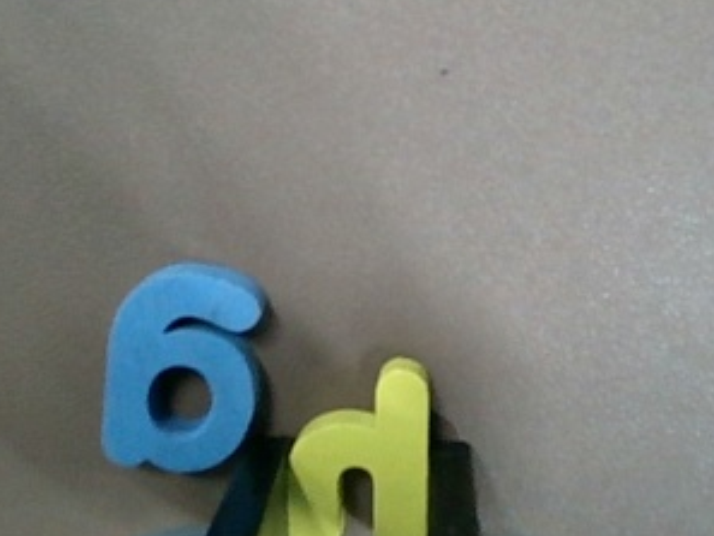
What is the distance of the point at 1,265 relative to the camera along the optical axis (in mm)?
154

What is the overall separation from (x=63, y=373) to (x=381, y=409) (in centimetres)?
5.3

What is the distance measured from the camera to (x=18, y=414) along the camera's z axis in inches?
6.30

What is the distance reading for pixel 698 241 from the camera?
6.02 inches

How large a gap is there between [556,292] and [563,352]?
0.41 inches

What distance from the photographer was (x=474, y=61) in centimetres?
14.7

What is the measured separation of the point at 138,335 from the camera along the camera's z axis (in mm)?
148

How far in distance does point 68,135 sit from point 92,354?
0.118 ft

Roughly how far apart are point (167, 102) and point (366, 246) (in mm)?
39

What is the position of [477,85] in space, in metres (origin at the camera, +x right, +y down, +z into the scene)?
(0.019, -0.029, 0.147)

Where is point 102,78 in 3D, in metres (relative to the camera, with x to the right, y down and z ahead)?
(-0.040, -0.030, 0.148)

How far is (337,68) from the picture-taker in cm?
14.7

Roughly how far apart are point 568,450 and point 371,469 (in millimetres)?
35

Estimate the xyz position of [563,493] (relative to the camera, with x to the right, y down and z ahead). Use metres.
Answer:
(0.036, 0.039, 0.163)

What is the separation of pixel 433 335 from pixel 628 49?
5.7 cm

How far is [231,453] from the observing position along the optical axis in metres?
0.152

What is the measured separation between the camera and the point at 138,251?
0.505 feet

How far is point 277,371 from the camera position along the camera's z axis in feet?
0.519
